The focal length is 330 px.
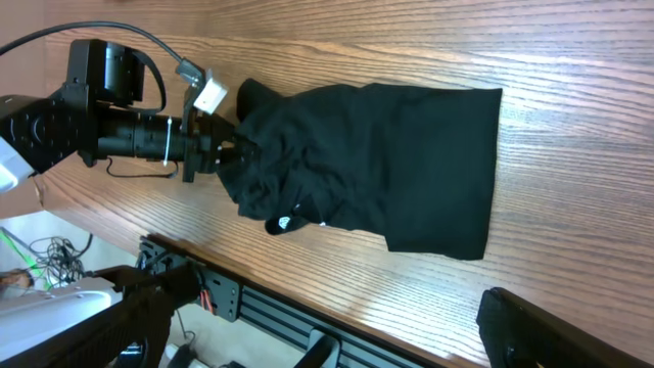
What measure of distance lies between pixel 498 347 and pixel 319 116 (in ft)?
1.174

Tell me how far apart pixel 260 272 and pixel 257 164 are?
0.587ft

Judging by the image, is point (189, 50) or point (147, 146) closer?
point (147, 146)

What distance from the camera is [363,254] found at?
441 millimetres

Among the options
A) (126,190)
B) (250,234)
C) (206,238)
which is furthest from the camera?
(126,190)

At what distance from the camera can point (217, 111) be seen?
1.759ft

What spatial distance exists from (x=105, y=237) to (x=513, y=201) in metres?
0.773

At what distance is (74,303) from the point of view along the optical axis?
368mm

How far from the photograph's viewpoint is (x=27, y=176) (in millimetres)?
301

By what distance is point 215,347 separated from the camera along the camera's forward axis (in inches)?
63.27

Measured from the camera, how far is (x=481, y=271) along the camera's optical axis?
1.236 feet

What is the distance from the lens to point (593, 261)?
1.080 feet

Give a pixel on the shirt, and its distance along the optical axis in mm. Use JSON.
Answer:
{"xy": [410, 153], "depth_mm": 385}

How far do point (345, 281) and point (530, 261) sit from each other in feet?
0.734

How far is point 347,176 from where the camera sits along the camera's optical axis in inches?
16.34

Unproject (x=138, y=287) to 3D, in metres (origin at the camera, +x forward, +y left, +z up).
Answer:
(0.425, 0.240, -0.136)

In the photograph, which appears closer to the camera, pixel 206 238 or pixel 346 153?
pixel 346 153

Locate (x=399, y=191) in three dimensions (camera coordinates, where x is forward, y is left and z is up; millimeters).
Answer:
(389, -88, -11)
